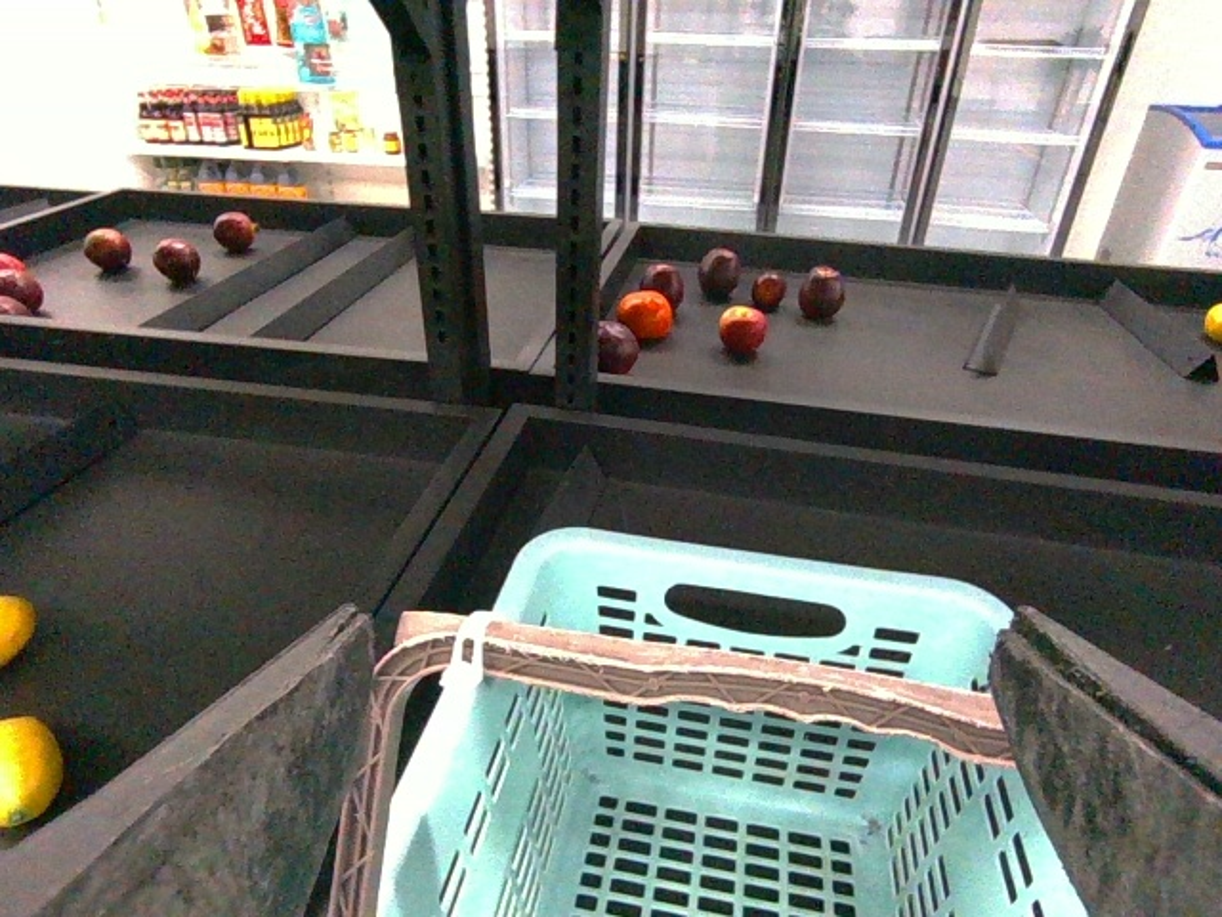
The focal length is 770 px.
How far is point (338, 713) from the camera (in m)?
0.089
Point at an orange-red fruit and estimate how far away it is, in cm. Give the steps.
Position in the image: (745, 325)
Endpoints: (718, 330), (766, 330)
Size in the image = 766 - 718 = 48 px
True size ≈ 7.4 cm
Depth = focal length · true size / size in the image = 770 · 7.4 / 48 = 118.7 cm
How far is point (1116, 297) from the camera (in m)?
1.386
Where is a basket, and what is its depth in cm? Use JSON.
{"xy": [545, 803], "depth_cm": 48.2}
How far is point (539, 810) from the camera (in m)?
0.471
